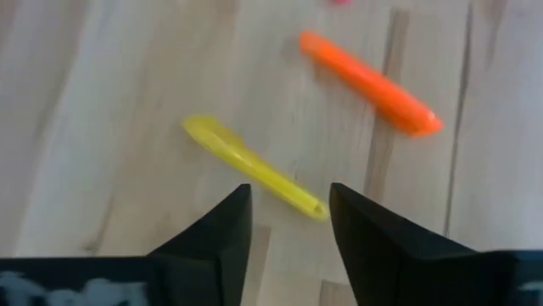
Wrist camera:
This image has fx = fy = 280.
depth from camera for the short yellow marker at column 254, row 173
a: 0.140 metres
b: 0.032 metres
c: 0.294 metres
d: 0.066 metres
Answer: a: 0.140 metres
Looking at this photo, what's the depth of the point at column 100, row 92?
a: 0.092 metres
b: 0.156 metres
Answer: b: 0.156 metres
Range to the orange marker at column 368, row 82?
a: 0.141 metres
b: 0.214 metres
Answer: a: 0.141 metres
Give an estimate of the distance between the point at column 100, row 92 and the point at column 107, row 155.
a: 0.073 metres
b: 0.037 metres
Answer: b: 0.037 metres
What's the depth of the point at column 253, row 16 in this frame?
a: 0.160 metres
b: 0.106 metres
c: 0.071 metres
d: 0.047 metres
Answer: a: 0.160 metres
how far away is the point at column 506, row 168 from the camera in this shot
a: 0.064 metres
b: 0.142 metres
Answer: b: 0.142 metres
